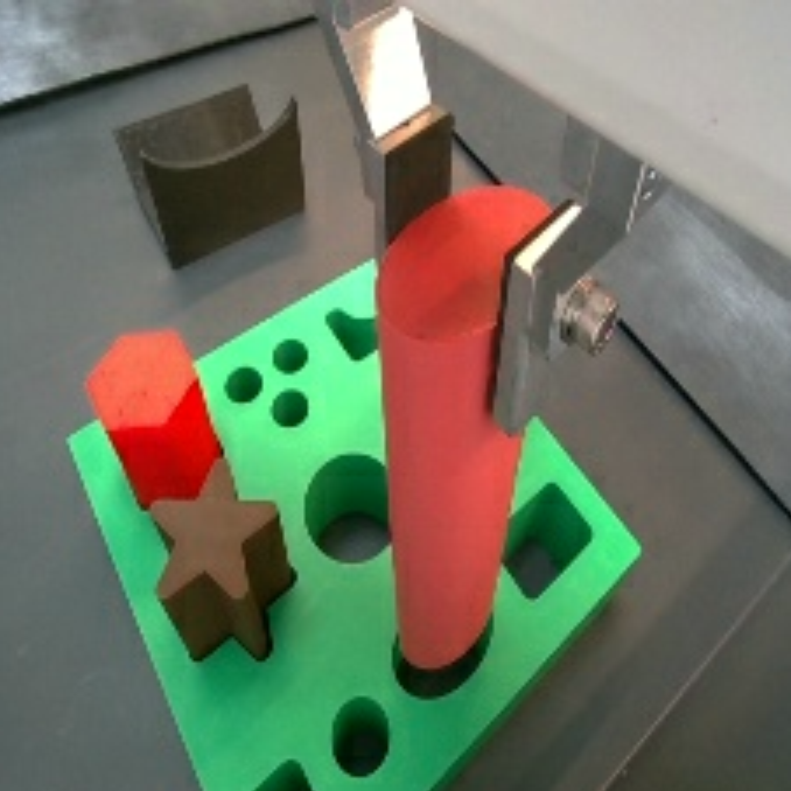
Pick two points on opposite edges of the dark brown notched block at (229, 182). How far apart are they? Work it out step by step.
Real size ≈ 11.2 cm
Opposite edges: (197, 101), (249, 231)
Apparent size = √((249 − 197)² + (231 − 101)²) = 140 px
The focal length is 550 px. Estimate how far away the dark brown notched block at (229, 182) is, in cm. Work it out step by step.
Distance from the camera = focal length × real size ÷ apparent size = 550 × 11.2 ÷ 140 = 44.0 cm
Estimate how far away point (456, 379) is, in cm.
12.8
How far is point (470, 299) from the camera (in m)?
0.127
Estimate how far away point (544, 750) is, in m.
0.299
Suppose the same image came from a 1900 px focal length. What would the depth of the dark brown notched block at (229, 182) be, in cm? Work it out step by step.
Distance from the camera = focal length × real size ÷ apparent size = 1900 × 11.2 ÷ 140 = 152.0 cm
